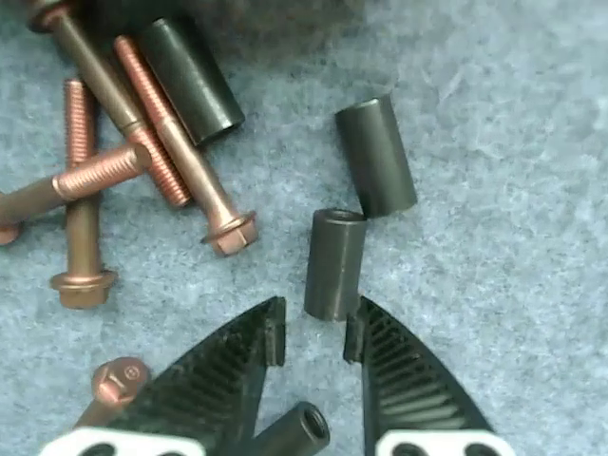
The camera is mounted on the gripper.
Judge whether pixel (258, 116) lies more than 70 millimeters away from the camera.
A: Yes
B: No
A
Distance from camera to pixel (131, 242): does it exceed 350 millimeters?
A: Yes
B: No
B
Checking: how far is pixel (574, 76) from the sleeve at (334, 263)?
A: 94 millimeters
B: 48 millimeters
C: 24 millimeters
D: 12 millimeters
A
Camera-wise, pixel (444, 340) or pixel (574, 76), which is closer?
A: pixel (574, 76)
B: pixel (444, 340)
A
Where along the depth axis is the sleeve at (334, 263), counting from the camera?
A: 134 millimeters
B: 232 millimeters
A
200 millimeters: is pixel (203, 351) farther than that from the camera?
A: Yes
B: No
B
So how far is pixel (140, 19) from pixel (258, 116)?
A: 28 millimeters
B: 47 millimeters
B
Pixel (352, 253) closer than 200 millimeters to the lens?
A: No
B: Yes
B
